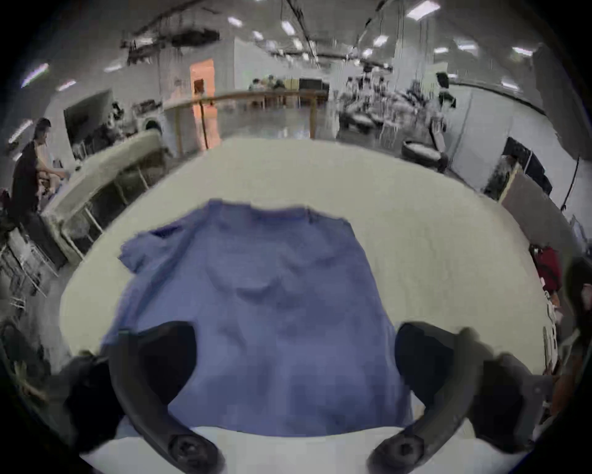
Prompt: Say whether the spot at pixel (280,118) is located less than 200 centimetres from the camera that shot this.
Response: nope

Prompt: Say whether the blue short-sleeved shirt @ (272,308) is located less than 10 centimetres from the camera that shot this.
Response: nope

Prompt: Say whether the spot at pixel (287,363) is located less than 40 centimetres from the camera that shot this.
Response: yep

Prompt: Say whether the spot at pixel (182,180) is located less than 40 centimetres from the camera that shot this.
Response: nope

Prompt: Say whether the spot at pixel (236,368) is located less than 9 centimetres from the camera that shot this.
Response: nope

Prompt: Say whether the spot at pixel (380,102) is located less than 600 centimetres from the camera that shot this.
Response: yep

